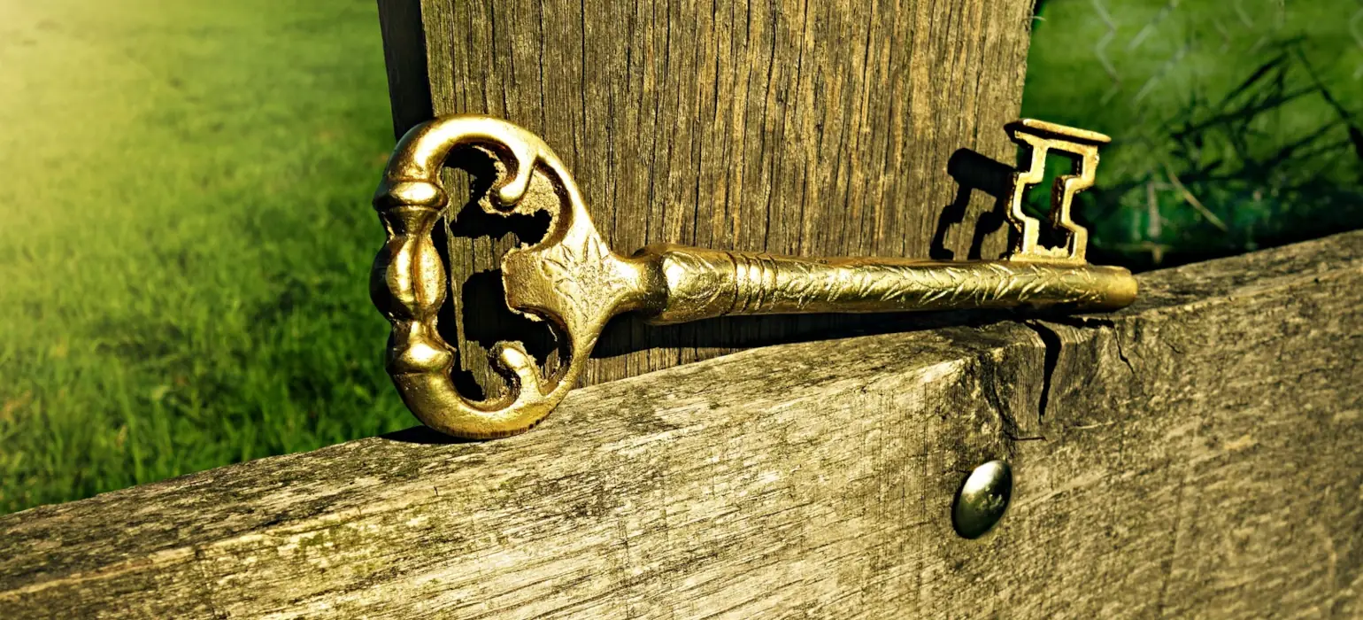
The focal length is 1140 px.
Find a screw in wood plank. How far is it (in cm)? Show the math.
Location: (981, 499)
Opposite edges: (961, 536), (1004, 462)
Apparent size = sqrt((1004 - 961)^2 + (536 - 462)^2) = 86 px
Physical size ≈ 2.2 cm
Distance = focal length * physical size / apparent size = 1140 * 2.2 / 86 = 29.2 cm
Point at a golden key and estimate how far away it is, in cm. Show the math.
Location: (676, 275)
Opposite edges: (371, 285), (1123, 268)
Apparent size = sqrt((1123 - 371)^2 + (285 - 268)^2) = 752 px
Physical size ≈ 15.6 cm
Distance = focal length * physical size / apparent size = 1140 * 15.6 / 752 = 23.6 cm
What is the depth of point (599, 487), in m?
0.234
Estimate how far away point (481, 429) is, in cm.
22.9
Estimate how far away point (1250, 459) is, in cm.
33.4
